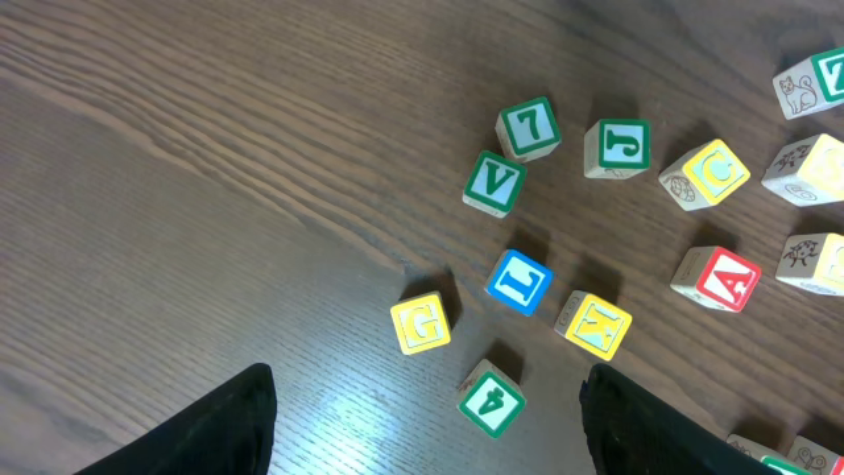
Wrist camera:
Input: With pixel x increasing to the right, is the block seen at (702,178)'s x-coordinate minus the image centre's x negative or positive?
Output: Positive
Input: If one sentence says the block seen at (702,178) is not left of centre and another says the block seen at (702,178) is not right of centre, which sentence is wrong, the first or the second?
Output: The second
